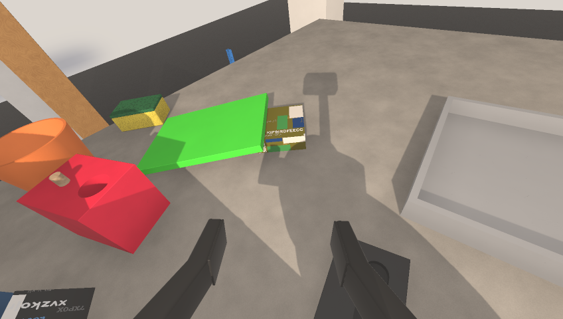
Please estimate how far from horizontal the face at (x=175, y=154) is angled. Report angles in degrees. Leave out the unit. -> 8
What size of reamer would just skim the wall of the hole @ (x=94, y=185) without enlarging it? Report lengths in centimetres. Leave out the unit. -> 3.0
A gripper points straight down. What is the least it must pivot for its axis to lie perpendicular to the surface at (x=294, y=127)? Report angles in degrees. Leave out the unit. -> 0
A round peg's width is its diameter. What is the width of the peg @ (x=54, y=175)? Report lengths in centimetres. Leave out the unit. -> 1.0
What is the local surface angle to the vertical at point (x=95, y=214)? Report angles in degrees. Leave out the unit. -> 0
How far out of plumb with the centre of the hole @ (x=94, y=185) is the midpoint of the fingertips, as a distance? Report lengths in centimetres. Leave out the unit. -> 20.8
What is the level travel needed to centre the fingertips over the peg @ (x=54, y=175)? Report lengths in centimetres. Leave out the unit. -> 24.7
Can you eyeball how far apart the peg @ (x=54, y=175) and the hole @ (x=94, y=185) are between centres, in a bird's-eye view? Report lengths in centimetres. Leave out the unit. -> 4.0
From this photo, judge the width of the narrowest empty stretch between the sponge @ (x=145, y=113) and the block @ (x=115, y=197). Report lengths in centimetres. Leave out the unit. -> 15.6
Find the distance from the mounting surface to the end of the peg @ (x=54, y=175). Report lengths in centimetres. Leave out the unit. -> 1.2
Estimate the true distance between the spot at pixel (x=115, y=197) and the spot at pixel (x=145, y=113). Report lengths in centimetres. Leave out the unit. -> 24.1
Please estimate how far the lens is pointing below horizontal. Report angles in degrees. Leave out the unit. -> 46
